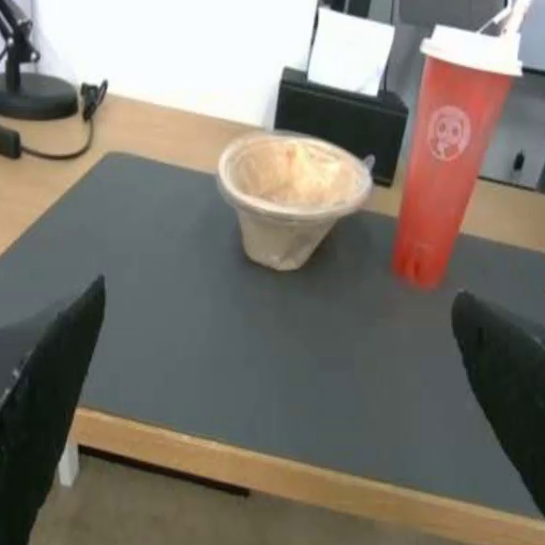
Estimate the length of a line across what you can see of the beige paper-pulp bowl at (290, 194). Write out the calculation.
Physical span: about 13.4 cm
Edge pixels: (236, 140), (328, 231)
Span in the image = sqrt((328 - 236)^2 + (231 - 140)^2) = 129 px
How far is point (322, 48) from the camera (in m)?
0.727
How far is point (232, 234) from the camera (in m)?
0.490
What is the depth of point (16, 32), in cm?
68.8
